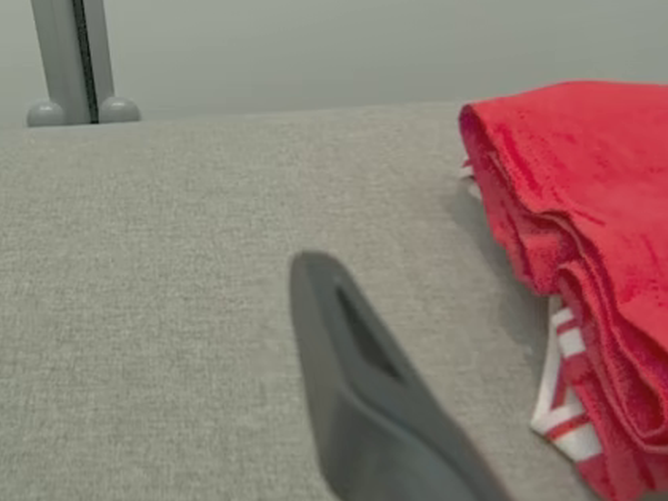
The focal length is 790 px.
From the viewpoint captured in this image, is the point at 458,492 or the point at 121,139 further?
the point at 121,139

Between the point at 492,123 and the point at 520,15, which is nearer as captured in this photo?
the point at 492,123

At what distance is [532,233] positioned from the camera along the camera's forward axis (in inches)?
11.58

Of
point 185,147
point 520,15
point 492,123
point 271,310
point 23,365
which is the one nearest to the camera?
point 23,365

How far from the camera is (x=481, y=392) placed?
273 mm

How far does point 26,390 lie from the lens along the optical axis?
0.829 ft

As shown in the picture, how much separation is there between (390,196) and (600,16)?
45.5 cm

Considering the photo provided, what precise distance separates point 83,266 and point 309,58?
45.9cm

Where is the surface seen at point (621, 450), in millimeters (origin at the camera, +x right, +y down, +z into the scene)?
(76, 54, 234)

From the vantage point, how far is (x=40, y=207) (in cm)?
35.1

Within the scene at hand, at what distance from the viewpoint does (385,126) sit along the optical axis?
17.31 inches

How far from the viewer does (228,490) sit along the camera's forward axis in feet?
0.760

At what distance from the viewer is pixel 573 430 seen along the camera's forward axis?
25.3 cm

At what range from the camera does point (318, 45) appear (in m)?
0.717

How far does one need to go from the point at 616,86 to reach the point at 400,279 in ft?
0.381

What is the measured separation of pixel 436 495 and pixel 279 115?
39.4 cm

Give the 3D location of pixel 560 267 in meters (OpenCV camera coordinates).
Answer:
(0.068, 0.005, 0.264)

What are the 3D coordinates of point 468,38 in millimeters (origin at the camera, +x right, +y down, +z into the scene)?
(115, -189, 732)

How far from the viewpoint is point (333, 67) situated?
732mm

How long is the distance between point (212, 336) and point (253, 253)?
54 millimetres

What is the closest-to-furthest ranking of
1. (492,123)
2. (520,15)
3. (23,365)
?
(23,365), (492,123), (520,15)

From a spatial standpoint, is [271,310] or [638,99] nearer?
[271,310]

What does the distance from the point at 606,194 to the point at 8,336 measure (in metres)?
0.217
